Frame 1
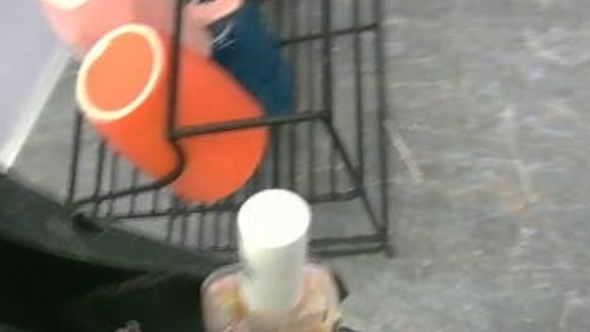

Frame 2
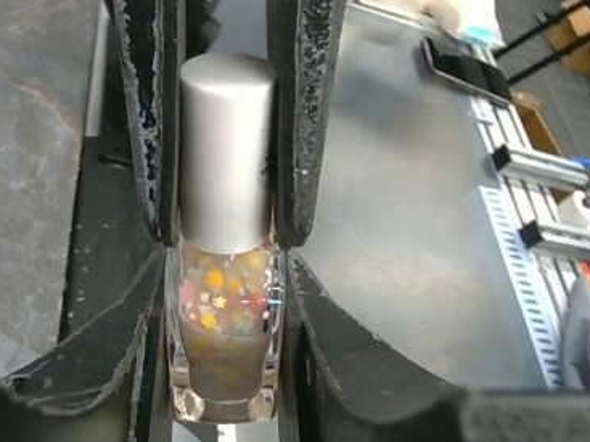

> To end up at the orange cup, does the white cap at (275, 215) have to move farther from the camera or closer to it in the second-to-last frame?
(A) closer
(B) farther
B
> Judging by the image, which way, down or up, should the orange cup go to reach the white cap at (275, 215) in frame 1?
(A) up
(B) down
B
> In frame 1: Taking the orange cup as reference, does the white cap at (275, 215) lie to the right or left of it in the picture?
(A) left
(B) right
B
